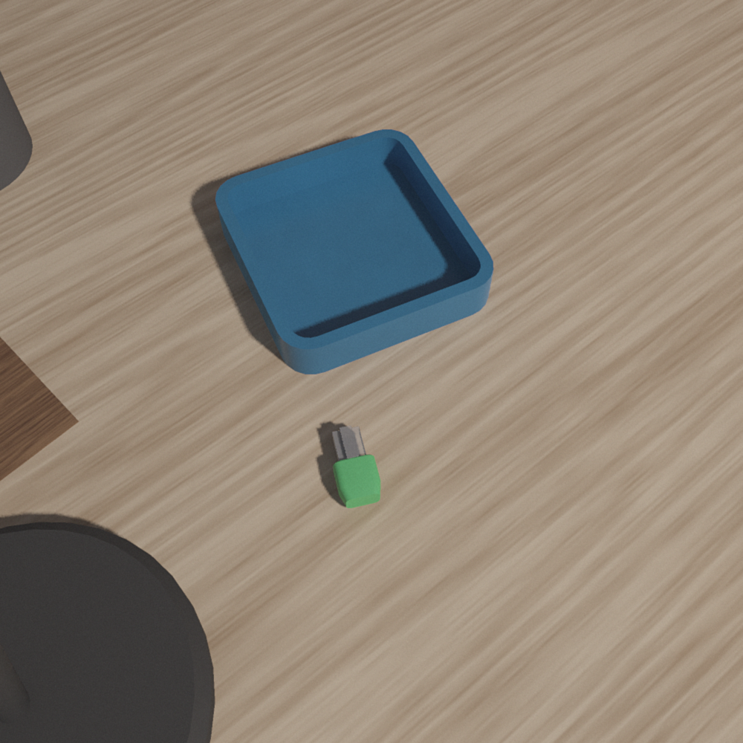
<question>how far behind the plug @ (355,469), depth-wise, is the tray @ (353,250) in m? Tell me briefly.</question>
<answer>by 0.071 m</answer>
<question>how far behind point (85,627), depth-wise, is point (405,138) in m? Tell me briefly.</question>
<answer>by 0.125 m</answer>
<question>how far behind point (365,212), depth-wise, is point (411,56) in m? Tell me briefly.</question>
<answer>by 0.067 m</answer>
<question>how far behind point (71,575), depth-wise, is point (305,244) in m? Tell me briefly.</question>
<answer>by 0.102 m</answer>
<question>distance from camera to point (258,86) in m? Tell me briefly.</question>
<answer>About 0.484 m from the camera.</answer>
<question>Compute the norm of the vector from point (365,212) to the plug @ (355,469). (in m) Tell me briefly.</question>
<answer>Roughly 0.148 m in a straight line.</answer>
